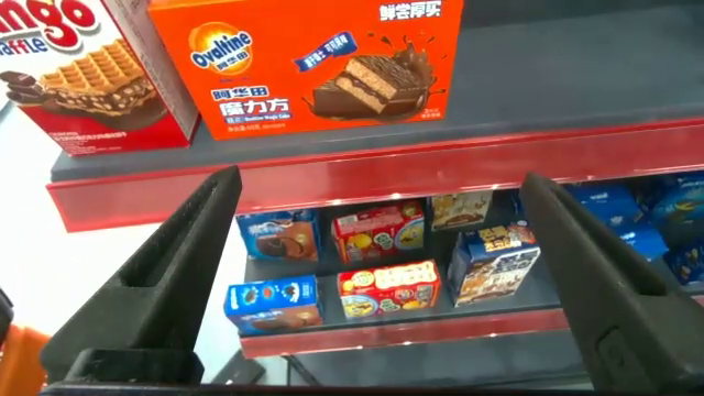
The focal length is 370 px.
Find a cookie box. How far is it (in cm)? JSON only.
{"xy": [389, 289], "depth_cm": 54.9}
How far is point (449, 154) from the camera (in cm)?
26.1
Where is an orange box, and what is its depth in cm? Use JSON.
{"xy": [314, 65], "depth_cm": 22.4}
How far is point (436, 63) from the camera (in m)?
0.226
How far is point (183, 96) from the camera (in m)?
0.261
